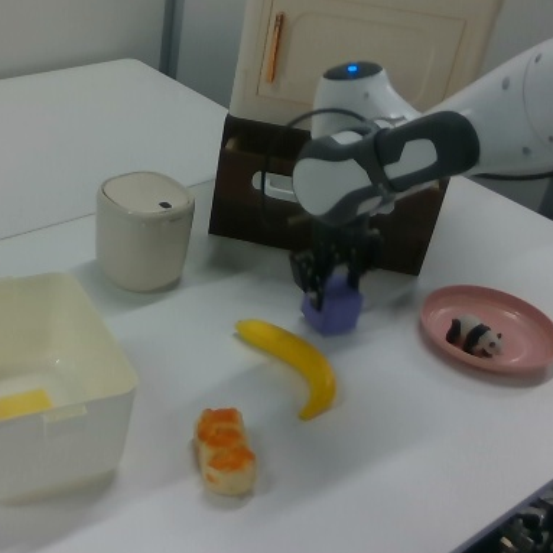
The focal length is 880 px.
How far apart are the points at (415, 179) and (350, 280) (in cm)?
40.5
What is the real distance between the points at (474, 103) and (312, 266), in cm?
44.7
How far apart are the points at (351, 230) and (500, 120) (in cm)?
36.6
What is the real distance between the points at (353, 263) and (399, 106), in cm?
26.9
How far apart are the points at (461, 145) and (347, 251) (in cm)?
39.8
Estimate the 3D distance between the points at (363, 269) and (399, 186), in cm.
35.7
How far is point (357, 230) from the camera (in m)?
1.138
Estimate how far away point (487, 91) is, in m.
0.793
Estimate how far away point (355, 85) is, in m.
1.011
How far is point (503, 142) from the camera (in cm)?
78.8
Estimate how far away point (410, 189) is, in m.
0.997
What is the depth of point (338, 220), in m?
0.976
